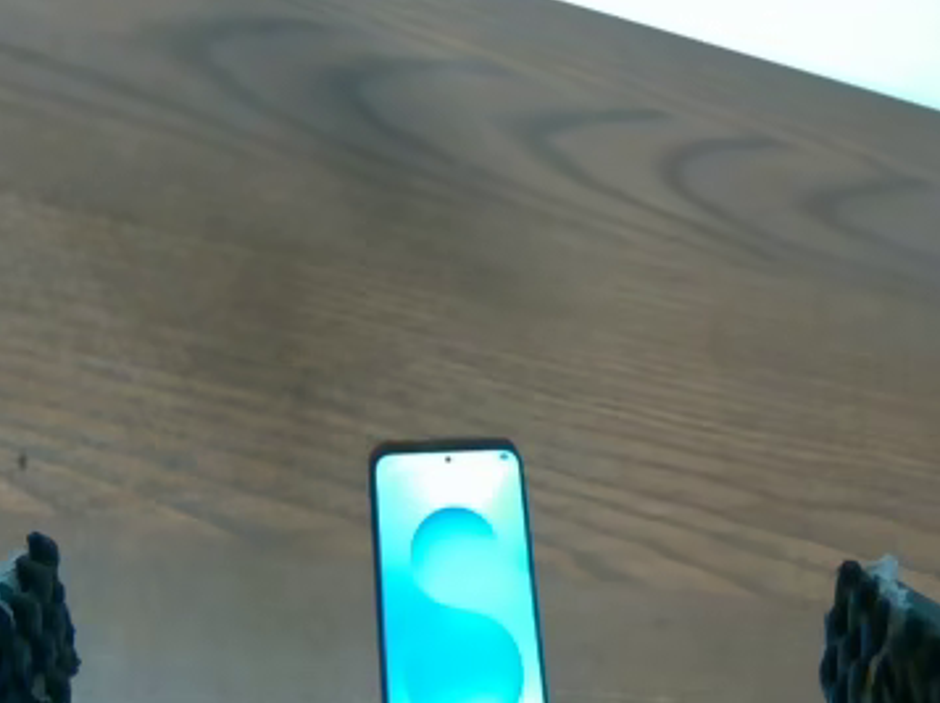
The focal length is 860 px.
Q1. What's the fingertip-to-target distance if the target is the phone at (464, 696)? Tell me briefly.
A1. The phone at (464, 696) sits 31.5 centimetres from the gripper's fingertips.

